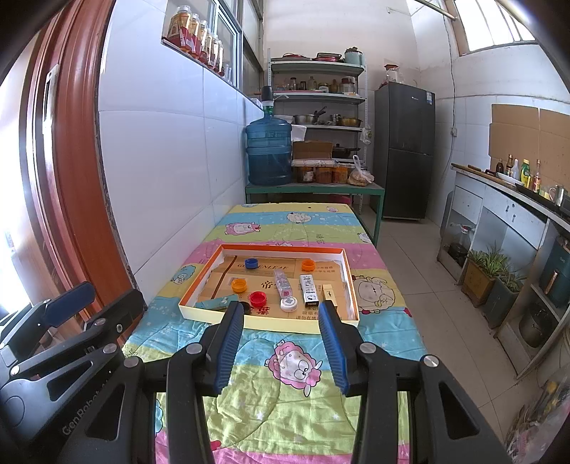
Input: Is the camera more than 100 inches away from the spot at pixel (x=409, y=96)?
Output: nope
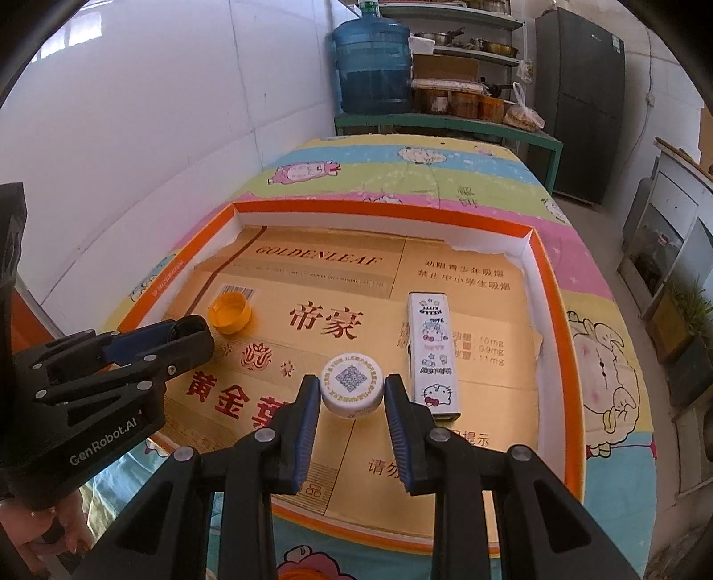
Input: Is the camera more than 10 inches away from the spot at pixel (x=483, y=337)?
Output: nope
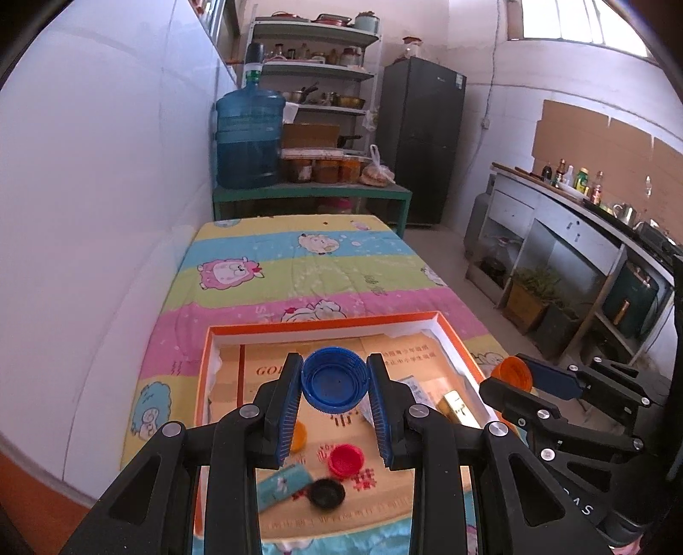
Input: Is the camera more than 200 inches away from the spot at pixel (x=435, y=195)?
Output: nope
